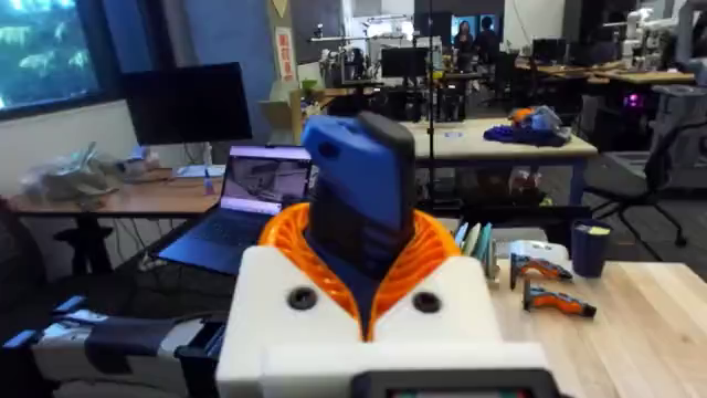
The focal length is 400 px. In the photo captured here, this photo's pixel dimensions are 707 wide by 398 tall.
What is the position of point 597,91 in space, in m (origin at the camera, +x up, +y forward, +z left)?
(1.331, 5.269, -3.116)

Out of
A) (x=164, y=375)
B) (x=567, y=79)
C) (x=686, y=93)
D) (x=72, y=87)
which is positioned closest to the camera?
(x=164, y=375)

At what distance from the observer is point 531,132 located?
7.847 feet

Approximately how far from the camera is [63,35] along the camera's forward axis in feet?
7.606

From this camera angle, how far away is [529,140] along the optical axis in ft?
7.882

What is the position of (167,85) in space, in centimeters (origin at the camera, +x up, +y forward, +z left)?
(49.8, 187.1, 88.6)

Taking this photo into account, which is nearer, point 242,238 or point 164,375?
point 164,375

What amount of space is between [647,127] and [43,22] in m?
5.479

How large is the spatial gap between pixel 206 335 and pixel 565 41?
6.567 meters

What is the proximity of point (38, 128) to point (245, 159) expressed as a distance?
1.519 meters

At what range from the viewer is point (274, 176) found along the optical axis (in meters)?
1.147

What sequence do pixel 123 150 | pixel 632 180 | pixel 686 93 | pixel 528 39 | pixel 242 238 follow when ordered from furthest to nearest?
pixel 528 39 → pixel 686 93 → pixel 632 180 → pixel 123 150 → pixel 242 238

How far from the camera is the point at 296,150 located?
3.705 feet

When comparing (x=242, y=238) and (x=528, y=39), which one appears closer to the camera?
(x=242, y=238)

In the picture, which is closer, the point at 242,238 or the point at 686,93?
the point at 242,238

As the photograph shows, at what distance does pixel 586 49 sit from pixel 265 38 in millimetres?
4665

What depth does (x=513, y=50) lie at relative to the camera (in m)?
5.936

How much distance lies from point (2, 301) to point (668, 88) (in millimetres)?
4723

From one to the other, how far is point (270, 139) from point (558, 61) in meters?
5.017

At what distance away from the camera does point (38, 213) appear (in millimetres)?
1612

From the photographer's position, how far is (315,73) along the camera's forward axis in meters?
5.077

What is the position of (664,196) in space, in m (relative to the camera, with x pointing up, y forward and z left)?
(-0.028, 3.452, -2.620)

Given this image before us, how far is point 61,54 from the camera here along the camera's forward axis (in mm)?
2299
